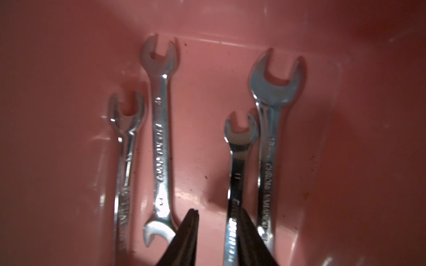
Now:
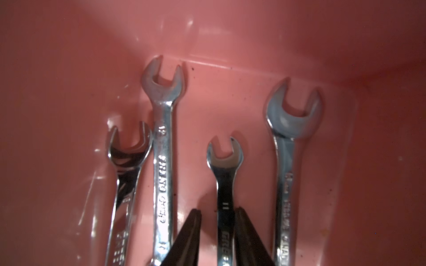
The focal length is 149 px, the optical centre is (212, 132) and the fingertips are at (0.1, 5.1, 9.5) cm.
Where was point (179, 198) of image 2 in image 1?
[175, 161]
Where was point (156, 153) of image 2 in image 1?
[153, 121]
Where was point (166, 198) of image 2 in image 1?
[163, 160]
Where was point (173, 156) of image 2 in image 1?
[169, 124]
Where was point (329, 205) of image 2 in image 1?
[311, 171]
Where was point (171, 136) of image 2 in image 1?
[166, 106]
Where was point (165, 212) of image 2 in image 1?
[163, 172]
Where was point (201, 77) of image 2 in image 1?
[193, 52]
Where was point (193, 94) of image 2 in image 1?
[186, 68]
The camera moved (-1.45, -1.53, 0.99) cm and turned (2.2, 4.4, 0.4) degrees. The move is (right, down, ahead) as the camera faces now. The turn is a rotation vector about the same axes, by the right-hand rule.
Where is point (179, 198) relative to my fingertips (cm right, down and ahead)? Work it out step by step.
Same point in image 1: (175, 161)
Lens distortion: small
With the camera's turn undone = (175, 161) rotated by (-2.2, -4.4, -0.4) degrees = (162, 168)
Disparity in y = 168 - 198 = -30 px
Pixels from centre = 168 - 132 = 36 px
Depth = (focal length * move down - pixels from centre * move ahead) / disparity = (149 * (-1.53) - 36 * 0.99) / (-30) = (-227.97 - 35.64) / (-30) = -263.61 / (-30) = 8.8 cm
Right of the camera: about -2.0 cm
Down from the camera: about 3.6 cm
Offset = (right, down, depth) - fingertips = (-2.0, 3.6, 8.8) - (0.1, 5.1, 9.5) = (-2.1, -1.5, -0.7) cm
Between the fingers? maybe
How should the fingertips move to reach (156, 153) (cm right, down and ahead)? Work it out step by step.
Same point in image 1: (153, 121)
Lens distortion: small
With the camera's turn undone = (153, 121) rotated by (-2.2, -4.4, -0.4) degrees = (139, 127)
Disparity in y = 127 - 153 = -26 px
Pixels from centre = 127 - 132 = -5 px
Depth = (focal length * move down - pixels from centre * move ahead) / disparity = (149 * (-1.53) - (-5) * 0.99) / (-26) = (-227.97 - (-4.95)) / (-26) = -223.02 / (-26) = 8.6 cm
Right of the camera = (x - centre x) * depth / focal length = (156 - 212) * 8.6 / 149 = -3.2 cm
Down from the camera = (y - centre y) * depth / focal length = (153 - 132) * 8.6 / 149 = 1.2 cm
Offset = (right, down, depth) - fingertips = (-3.2, 1.2, 8.6) - (0.1, 5.1, 9.5) = (-3.3, -3.9, -0.9) cm
Between the fingers? no
